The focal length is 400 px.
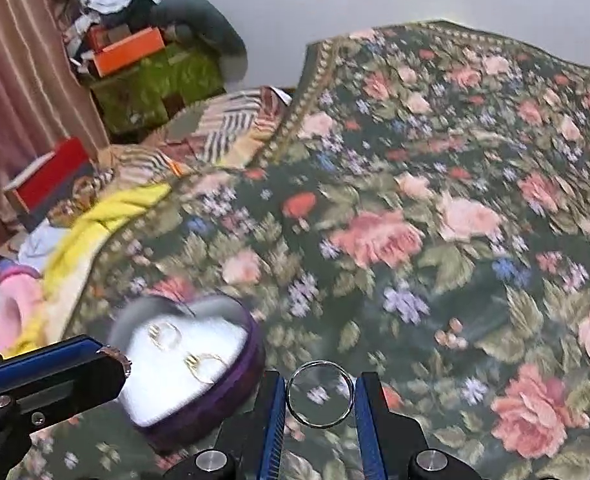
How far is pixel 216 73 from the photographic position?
1710mm

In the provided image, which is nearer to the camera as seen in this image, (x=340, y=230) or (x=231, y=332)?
(x=231, y=332)

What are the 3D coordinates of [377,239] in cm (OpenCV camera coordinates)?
(5.7, -0.1, 27.3)

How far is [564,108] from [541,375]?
0.526 m

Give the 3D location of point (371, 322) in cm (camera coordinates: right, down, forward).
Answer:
(4.7, 5.0, 23.7)

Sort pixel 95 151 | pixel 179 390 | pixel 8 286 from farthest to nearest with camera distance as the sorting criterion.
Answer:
1. pixel 95 151
2. pixel 8 286
3. pixel 179 390

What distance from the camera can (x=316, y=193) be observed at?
32.5 cm

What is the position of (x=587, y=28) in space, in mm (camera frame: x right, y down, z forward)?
(971, -766, 945)

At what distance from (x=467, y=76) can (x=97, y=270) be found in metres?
0.650

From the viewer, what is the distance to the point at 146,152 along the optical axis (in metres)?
0.942

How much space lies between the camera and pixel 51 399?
10.8 cm

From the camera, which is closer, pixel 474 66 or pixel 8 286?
pixel 8 286

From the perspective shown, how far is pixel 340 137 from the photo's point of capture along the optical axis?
1.840ft

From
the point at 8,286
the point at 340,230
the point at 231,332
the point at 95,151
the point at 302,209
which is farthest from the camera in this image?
the point at 95,151

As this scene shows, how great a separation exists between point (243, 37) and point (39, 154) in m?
1.050

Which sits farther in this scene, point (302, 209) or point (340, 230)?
point (302, 209)

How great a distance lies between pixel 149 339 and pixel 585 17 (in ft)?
4.987

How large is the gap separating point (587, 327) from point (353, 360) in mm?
148

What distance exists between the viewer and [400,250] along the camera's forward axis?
10.28 inches

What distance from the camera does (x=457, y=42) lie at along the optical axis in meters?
0.666

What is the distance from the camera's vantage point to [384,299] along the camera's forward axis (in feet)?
0.784

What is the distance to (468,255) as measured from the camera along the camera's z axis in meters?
0.245

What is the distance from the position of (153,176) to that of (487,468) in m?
0.846
